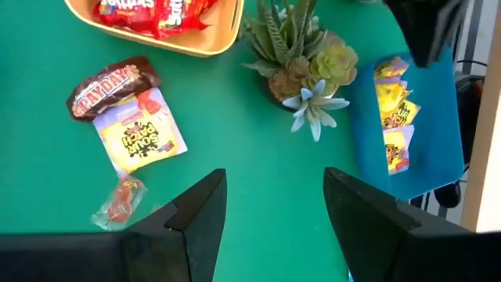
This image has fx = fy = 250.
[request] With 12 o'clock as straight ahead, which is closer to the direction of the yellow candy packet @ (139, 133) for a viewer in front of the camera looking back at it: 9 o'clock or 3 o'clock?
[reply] 3 o'clock
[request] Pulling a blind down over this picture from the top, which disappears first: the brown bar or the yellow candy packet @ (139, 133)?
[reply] the brown bar
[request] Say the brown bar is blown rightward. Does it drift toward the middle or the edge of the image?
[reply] the middle
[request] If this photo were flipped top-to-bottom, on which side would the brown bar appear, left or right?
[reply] left
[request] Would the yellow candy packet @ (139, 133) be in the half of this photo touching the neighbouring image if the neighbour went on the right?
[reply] no
